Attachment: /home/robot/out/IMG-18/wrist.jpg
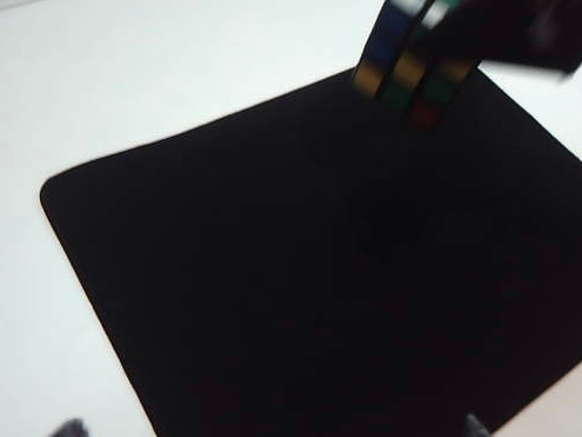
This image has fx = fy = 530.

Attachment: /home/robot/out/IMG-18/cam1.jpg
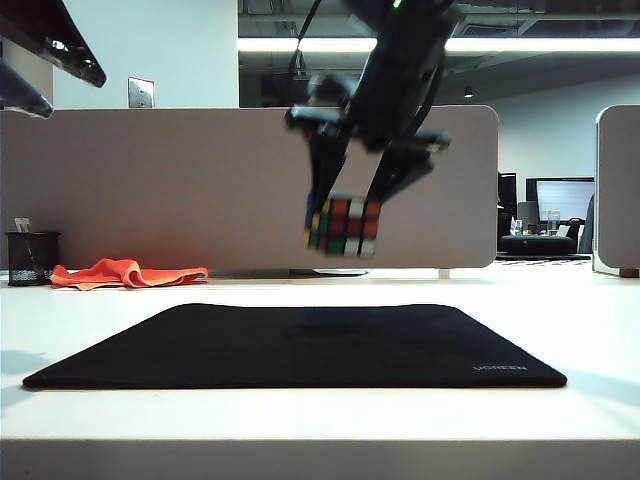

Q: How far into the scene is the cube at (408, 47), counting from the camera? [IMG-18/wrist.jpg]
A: 274 millimeters
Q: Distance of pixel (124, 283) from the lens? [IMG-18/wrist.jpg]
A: 332 millimeters
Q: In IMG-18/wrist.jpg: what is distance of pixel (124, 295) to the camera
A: 328 millimeters
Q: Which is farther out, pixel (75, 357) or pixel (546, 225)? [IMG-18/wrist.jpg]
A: Pixel (546, 225)
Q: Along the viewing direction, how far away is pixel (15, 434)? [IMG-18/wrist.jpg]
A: 284 millimeters
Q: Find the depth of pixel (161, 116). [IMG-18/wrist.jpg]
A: 411 millimeters
